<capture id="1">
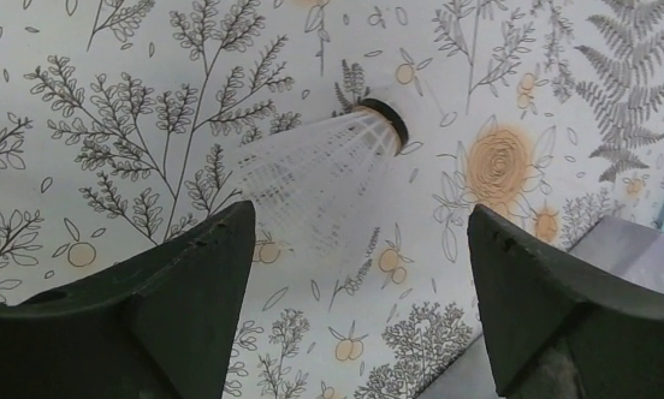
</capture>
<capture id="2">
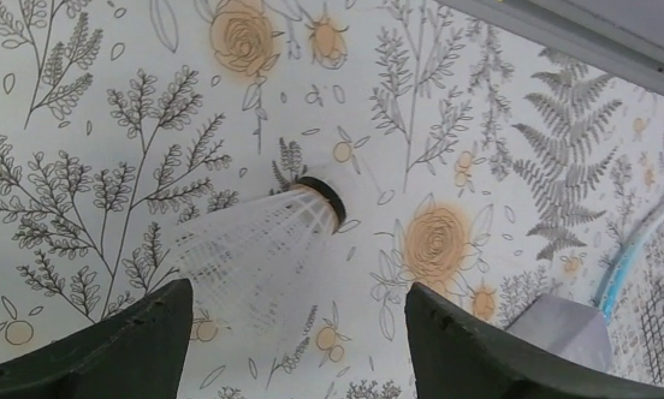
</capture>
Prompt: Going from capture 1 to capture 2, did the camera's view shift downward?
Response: no

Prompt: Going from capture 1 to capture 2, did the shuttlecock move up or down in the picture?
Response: down

